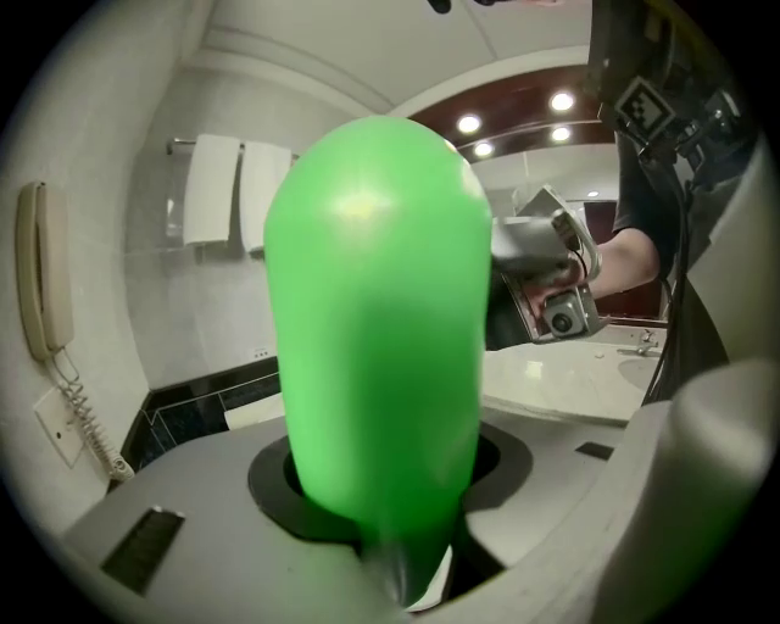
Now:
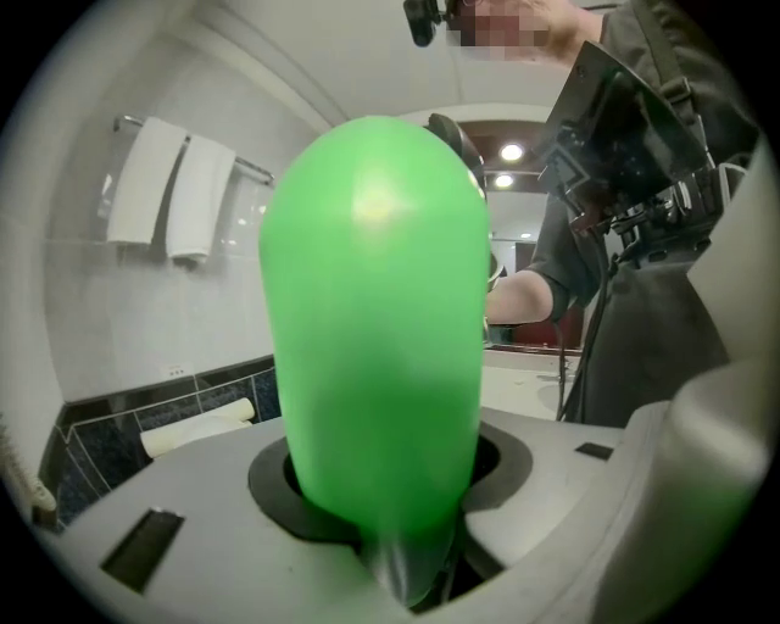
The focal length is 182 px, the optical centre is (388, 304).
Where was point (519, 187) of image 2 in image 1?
[579, 138]
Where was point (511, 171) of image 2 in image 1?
[566, 122]
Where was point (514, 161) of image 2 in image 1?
[567, 110]
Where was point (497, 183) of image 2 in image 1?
[554, 137]
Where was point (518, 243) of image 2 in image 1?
[587, 203]
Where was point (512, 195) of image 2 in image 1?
[572, 149]
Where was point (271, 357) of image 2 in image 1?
hidden
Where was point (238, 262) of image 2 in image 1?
hidden
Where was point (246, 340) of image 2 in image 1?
hidden
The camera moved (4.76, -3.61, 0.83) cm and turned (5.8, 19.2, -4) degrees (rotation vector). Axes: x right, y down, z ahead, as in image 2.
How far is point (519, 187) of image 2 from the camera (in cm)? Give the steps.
Same point in image 1: (579, 138)
Lens distortion: too large to triangulate
Depth by eye ≈ 98.6 cm
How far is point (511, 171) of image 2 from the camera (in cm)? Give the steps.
Same point in image 1: (566, 122)
Lens distortion: too large to triangulate
Depth by eye ≈ 85.6 cm
